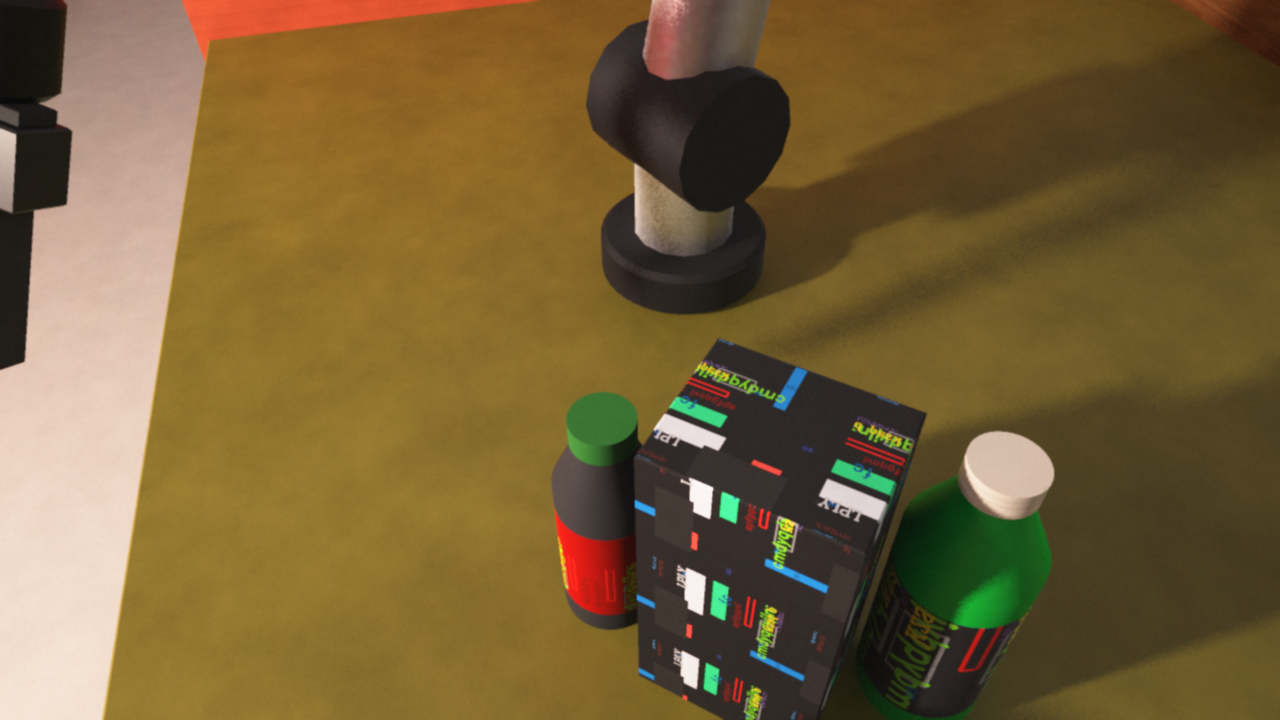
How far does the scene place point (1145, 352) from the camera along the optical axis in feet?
1.929

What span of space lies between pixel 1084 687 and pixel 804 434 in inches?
8.99

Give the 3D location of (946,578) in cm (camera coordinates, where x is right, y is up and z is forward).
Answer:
(11.5, -8.2, 33.7)

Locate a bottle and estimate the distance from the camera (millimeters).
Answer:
(957,583), 335 millimeters

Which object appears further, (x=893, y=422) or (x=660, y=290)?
(x=660, y=290)

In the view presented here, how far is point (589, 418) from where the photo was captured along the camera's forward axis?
1.226 feet

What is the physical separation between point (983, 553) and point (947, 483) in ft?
0.099

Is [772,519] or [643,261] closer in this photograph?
[772,519]

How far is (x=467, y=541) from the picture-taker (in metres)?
0.489

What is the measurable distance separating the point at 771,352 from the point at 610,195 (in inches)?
8.38

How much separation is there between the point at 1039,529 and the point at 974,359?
26.8cm

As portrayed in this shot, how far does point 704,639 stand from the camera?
14.81 inches

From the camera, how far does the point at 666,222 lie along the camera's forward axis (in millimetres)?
592

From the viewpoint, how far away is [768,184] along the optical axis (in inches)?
28.72

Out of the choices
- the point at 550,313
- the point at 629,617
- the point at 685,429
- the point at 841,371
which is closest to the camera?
the point at 685,429

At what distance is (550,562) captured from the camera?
479 millimetres

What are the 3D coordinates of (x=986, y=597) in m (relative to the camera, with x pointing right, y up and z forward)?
(0.129, -0.088, 0.333)

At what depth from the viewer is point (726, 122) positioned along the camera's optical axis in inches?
20.66
